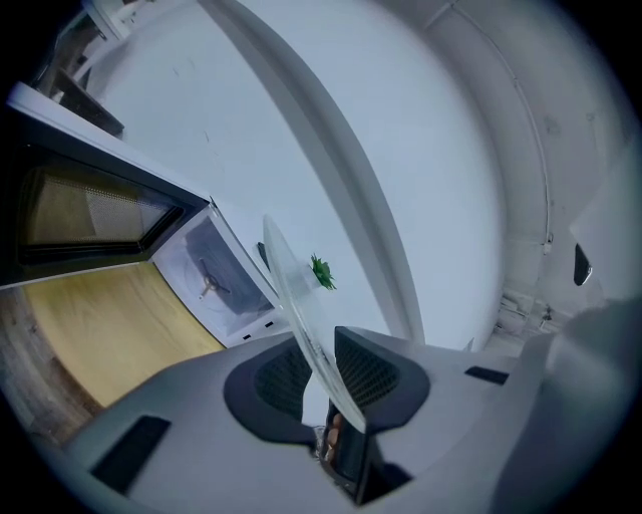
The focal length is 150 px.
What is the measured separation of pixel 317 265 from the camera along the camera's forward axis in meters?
0.533

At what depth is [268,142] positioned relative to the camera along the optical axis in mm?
537

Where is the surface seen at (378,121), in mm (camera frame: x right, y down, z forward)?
(225, -535, 458)

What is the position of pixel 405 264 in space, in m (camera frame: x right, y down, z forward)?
(0.369, 0.032, 0.614)

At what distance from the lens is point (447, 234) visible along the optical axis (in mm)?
637

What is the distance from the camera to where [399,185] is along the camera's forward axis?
1.733 feet

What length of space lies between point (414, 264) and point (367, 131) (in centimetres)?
59.8

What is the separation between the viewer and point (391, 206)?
1.822ft

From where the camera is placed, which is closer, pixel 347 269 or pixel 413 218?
pixel 413 218

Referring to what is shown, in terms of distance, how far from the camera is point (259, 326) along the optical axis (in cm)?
35.6

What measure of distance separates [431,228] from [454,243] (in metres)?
0.227

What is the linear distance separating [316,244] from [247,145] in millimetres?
537

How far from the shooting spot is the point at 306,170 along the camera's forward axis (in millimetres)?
597

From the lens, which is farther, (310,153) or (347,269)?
(347,269)

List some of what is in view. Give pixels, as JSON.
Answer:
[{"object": "plate", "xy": [293, 297]}]

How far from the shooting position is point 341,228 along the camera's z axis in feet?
2.236

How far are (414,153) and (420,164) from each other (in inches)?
2.15
